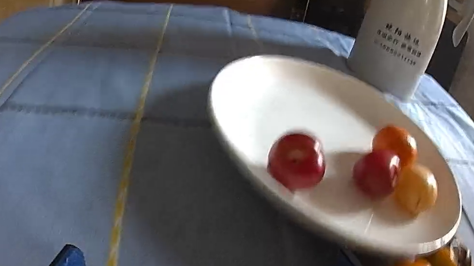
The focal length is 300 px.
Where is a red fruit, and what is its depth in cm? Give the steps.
Pixel: (295, 158)
Opposite edges: (267, 166), (323, 156)
Apparent size = sqrt((323 - 267)^2 + (166 - 156)^2) = 57 px
True size: about 3.8 cm
Distance = focal length * true size / apparent size = 300 * 3.8 / 57 = 20.0 cm
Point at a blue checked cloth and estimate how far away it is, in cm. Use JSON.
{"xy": [33, 180], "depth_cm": 18.6}
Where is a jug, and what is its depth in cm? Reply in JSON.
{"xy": [400, 29], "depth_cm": 35.1}
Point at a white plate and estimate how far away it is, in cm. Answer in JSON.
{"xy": [263, 97], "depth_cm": 29.3}
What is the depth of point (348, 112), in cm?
32.0
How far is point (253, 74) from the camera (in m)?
0.29
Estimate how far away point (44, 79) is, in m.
0.28
